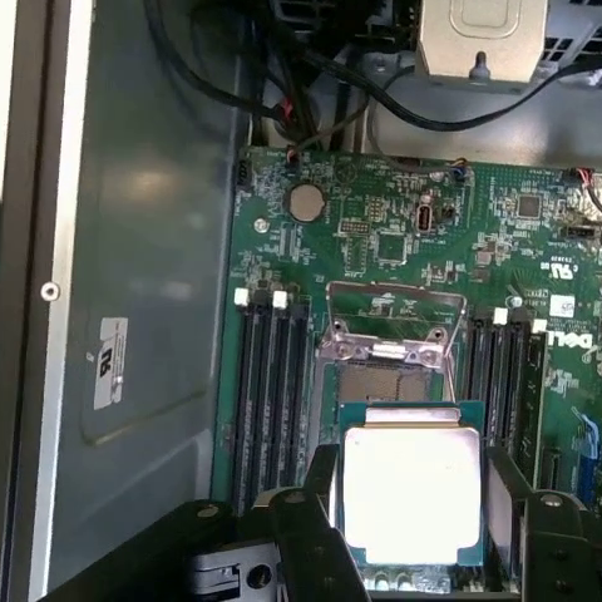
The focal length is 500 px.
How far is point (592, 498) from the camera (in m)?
0.258
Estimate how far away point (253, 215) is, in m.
0.276
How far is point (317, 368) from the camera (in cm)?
27.2
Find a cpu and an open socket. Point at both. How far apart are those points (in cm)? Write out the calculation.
Cpu: at (410, 483), depth ≈ 13.4 cm
Open socket: at (390, 378), depth ≈ 26.7 cm
Offset in the image plane ≈ 1.0 cm
Depth offset = 26.7 − 13.4 = 13.3 cm
Distance = √(offset in the image plane² + depth offset²) = √(1.0² + 13.3²) = 13.3 cm
